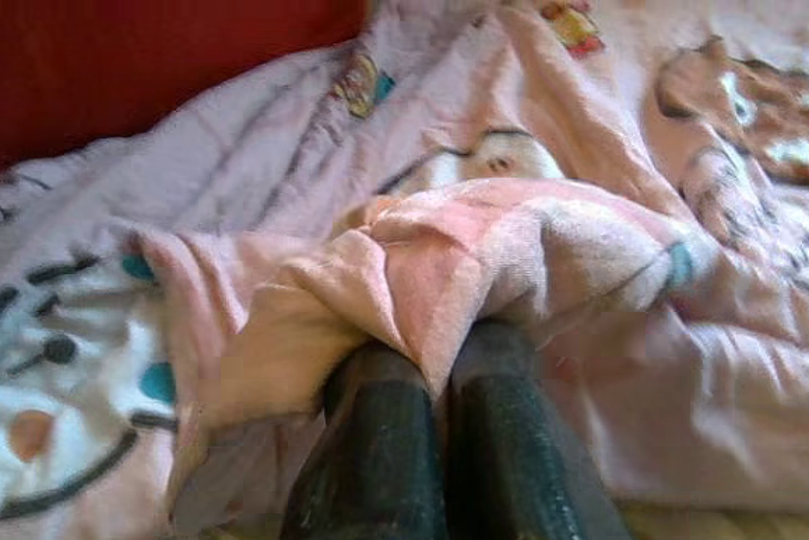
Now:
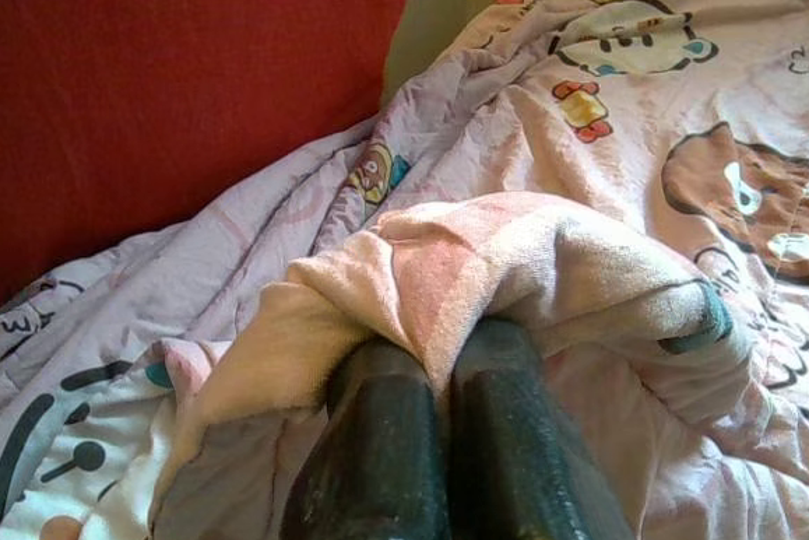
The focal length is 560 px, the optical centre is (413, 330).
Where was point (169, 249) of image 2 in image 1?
[143, 148]
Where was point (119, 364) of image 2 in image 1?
[90, 258]
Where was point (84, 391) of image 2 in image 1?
[52, 282]
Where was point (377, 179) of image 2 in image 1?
[362, 91]
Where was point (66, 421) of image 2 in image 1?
[32, 313]
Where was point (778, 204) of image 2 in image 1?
[775, 114]
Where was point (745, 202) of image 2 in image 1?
[740, 113]
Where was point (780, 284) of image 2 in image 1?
[778, 187]
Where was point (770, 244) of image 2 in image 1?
[767, 150]
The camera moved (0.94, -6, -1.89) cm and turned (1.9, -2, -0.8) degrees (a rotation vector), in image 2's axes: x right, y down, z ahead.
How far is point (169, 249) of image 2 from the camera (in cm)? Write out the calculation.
Match in image 1: (143, 148)
Lens distortion: small
With the camera's turn undone = (143, 148) rotated by (-1.9, 2, 0.8) degrees = (172, 168)
Parallax in y = 168 − 249 = -81 px
Pixels from centre = 168 − 330 = -162 px
Depth = (focal length × move down − pixels from centre × move ahead) ÷ parallax = (560 × (-6) − (-162) × (-1.89)) ÷ (-81) = (-3360 − 306.18) ÷ (-81) = -3666.18 ÷ (-81) = 45.3 cm
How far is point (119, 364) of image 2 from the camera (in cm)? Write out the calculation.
Match in image 1: (90, 258)
Lens distortion: small
With the camera's turn undone = (90, 258) rotated by (-1.9, 2, 0.8) degrees = (118, 274)
Parallax in y = 274 − 364 = -90 px
Pixels from centre = 274 − 330 = -56 px
Depth = (focal length × move down − pixels from centre × move ahead) ÷ parallax = (560 × (-6) − (-56) × (-1.89)) ÷ (-90) = (-3360 − 105.84) ÷ (-90) = -3465.84 ÷ (-90) = 38.5 cm
